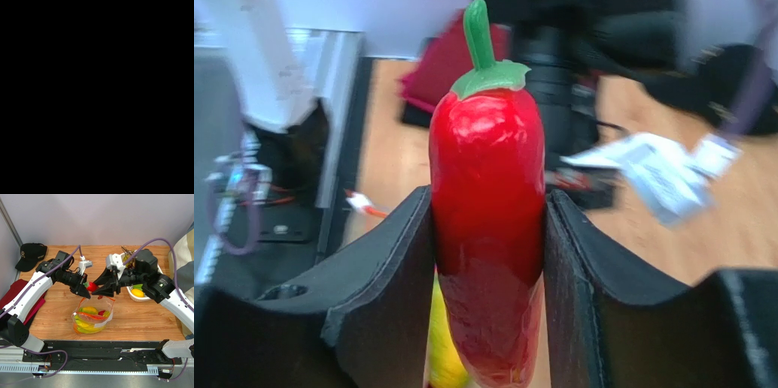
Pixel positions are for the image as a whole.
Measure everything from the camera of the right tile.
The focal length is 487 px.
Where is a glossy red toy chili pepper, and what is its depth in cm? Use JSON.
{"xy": [486, 124], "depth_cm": 11.8}
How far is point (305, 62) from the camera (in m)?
0.806
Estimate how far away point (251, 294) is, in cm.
55.8
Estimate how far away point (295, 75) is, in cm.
51.5
